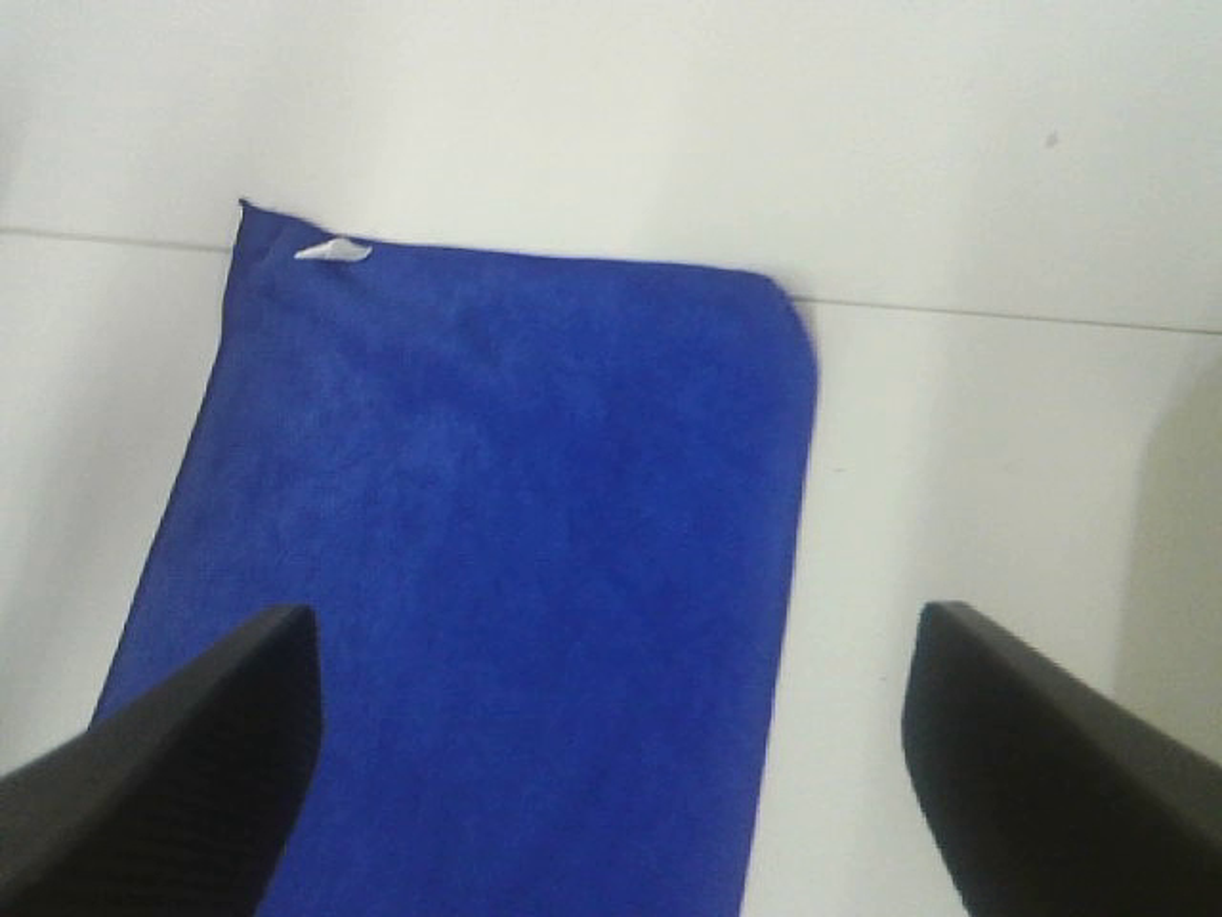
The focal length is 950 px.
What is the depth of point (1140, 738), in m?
0.086
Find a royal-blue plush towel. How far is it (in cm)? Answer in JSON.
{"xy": [520, 469], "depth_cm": 48.4}
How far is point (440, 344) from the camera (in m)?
0.510
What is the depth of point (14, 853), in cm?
6.7
